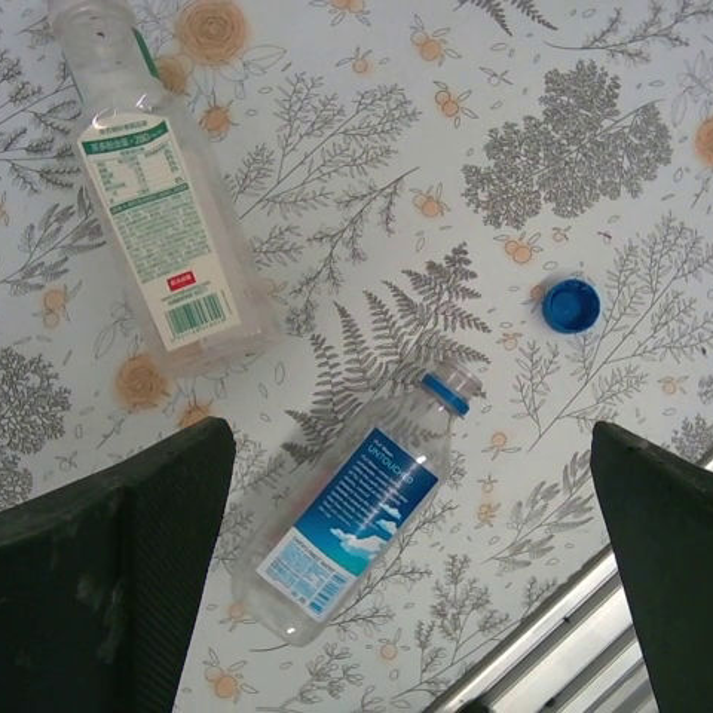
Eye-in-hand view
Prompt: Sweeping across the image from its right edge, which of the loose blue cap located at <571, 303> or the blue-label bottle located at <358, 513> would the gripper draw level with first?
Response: the loose blue cap

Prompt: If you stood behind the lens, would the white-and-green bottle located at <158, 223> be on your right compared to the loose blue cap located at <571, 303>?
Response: no

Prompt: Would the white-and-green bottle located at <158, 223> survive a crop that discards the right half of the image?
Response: yes

